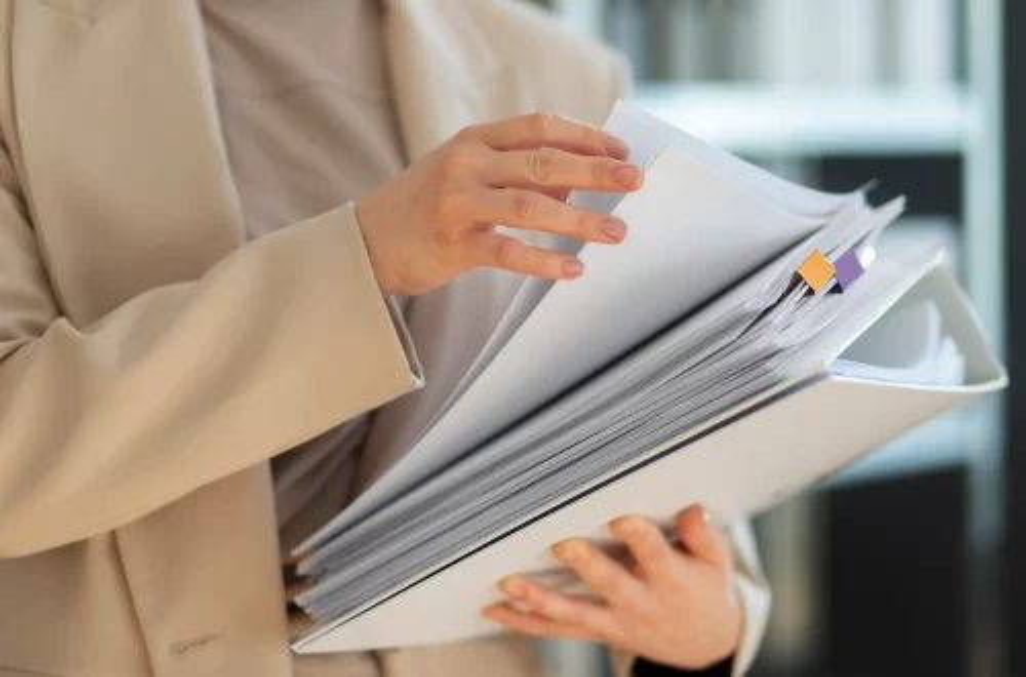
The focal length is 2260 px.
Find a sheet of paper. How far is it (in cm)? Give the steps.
Location: (610, 306)
Edges: (335, 528), (754, 195)
Apparent size = sqrt((754 - 335)**2 + (528 - 195)**2) = 535 px
Actual size ~ 23.0 cm
Distance = focal length * actual size / apparent size = 2260 * 23.0 / 535 = 97.2 cm
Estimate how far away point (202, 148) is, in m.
1.110
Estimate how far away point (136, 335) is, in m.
0.996
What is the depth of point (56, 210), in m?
1.084
